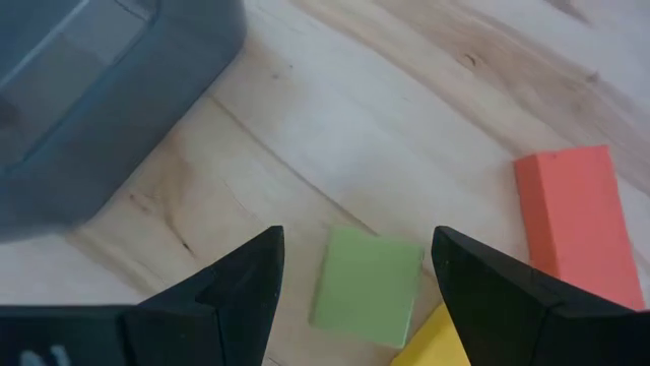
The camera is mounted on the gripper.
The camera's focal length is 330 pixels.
Query: If this photo were cropped to just its left half, would most of the red block near (x=576, y=232) survive the crop? Return JSON.
Result: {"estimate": "no"}
Query: If a cursor moved straight across the picture from right to left, would it pass the red block near (x=576, y=232) before the green block near (x=367, y=293)? Return JSON.
Result: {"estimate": "yes"}
Query: To slide the yellow block near (x=434, y=349) away from the centre of the photo, which side of it should I push, left or right? Return JSON.
Result: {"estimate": "left"}
Query: Reading the picture as a north-up map, is the yellow block near (x=434, y=349) further north than the red block near (x=576, y=232)? Return JSON.
Result: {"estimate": "no"}
